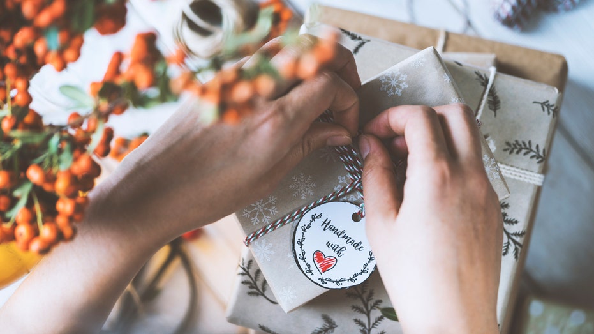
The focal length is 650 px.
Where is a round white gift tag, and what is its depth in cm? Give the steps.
Location: (333, 246)
Edge pixels: (318, 205), (349, 287)
Span in pixels = √((349 - 318)² + (287 - 205)²) = 88 px
Physical span ≈ 5.4 cm
Distance from the camera = focal length · physical span / span in pixels = 650 · 5.4 / 88 = 39.9 cm
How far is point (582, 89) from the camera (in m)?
0.56
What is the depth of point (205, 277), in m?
0.53
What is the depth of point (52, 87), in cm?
54.4
